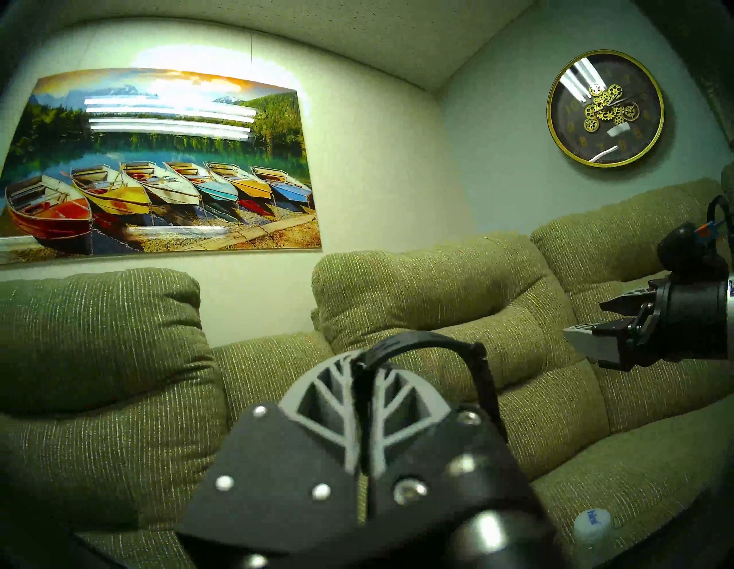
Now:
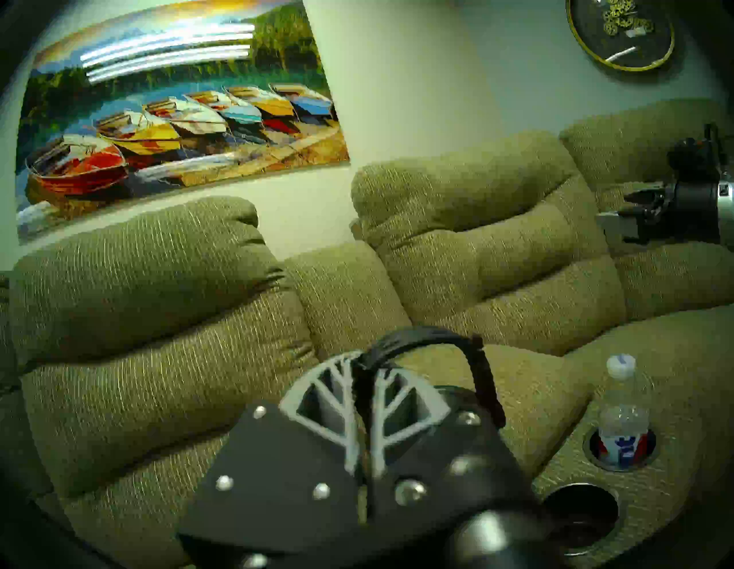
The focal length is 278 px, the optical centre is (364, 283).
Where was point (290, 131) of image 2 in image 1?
[264, 213]
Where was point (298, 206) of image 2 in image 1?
[260, 288]
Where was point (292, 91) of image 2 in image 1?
[272, 175]
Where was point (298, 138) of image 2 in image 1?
[271, 221]
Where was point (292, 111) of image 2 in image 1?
[269, 195]
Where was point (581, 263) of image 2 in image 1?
[555, 371]
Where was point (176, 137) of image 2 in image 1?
[146, 202]
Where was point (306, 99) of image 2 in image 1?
[286, 185]
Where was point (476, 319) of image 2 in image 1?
hidden
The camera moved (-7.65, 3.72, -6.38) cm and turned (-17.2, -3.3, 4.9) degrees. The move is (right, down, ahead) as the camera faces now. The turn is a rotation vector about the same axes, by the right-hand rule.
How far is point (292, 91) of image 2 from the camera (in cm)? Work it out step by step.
In image 1: (272, 175)
Lens distortion: too large to triangulate
Depth ~ 99.4 cm
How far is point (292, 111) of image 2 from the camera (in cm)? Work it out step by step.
In image 1: (269, 195)
Lens distortion: too large to triangulate
Depth ~ 99.5 cm
